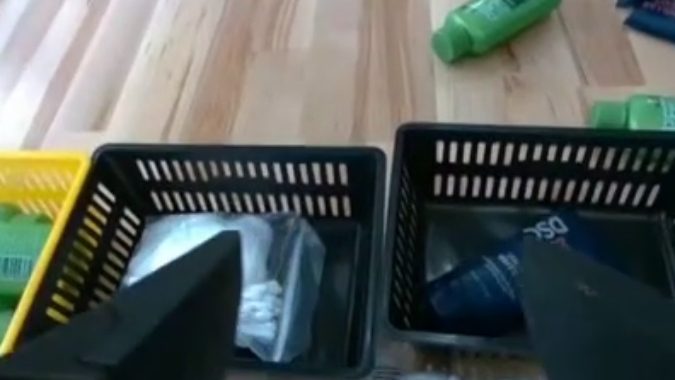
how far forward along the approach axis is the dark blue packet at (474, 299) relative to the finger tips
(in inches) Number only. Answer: 4.8
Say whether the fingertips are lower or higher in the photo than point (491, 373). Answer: higher
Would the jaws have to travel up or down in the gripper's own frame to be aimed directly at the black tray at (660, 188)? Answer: down
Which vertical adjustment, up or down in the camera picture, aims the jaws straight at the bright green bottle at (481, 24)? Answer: up
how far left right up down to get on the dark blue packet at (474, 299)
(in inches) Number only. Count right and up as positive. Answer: 2.1, -3.3
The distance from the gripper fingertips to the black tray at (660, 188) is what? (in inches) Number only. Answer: 9.1
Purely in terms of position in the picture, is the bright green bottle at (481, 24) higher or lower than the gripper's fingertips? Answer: higher
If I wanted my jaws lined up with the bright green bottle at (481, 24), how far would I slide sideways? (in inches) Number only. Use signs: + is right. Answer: 3.4
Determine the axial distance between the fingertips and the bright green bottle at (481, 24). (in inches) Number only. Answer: 11.1
